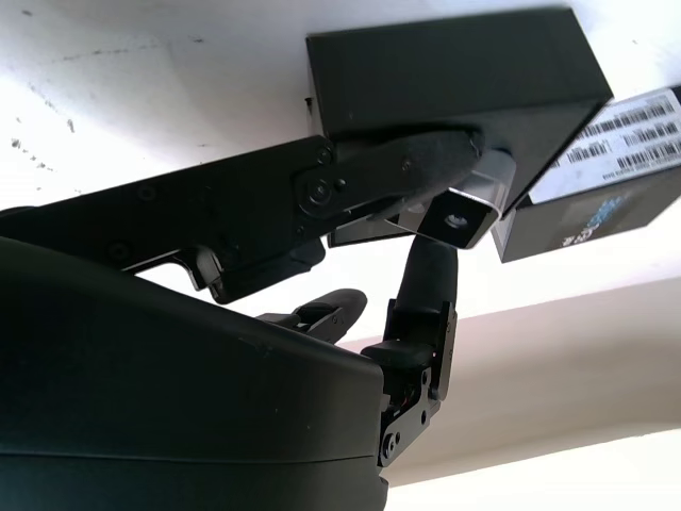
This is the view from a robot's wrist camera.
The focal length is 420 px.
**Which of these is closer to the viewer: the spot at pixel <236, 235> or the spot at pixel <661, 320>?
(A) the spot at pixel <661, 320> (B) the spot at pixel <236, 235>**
(B) the spot at pixel <236, 235>

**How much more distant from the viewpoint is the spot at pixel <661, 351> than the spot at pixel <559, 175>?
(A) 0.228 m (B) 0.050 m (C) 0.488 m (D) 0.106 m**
(C) 0.488 m

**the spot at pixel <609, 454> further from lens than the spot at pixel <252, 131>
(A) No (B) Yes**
(B) Yes

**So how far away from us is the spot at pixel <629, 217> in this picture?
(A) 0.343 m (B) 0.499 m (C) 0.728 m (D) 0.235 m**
(D) 0.235 m

